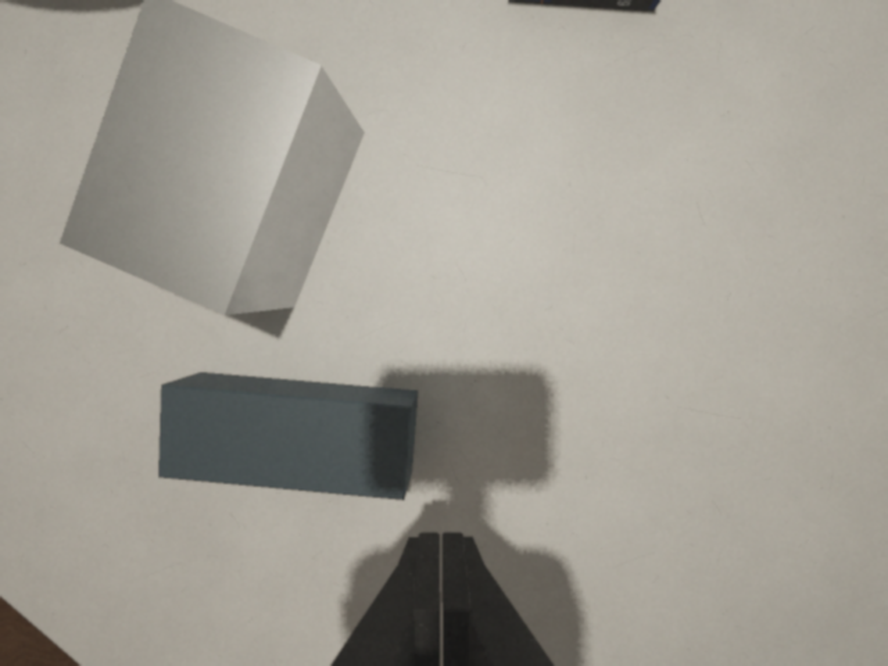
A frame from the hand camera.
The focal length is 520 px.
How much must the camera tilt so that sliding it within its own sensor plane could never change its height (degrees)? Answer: 6 degrees
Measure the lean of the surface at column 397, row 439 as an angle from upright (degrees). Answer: 90 degrees
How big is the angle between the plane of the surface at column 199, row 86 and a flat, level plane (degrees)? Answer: 0 degrees
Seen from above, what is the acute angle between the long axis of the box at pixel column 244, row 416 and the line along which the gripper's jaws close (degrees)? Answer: 5 degrees
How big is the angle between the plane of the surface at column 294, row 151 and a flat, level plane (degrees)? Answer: 89 degrees
